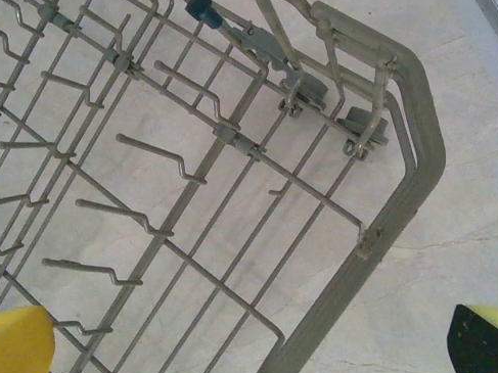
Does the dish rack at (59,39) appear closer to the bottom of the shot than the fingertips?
No.
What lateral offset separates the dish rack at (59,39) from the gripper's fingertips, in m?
Left 0.173 meters.
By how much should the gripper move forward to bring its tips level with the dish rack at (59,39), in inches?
12.4 inches.
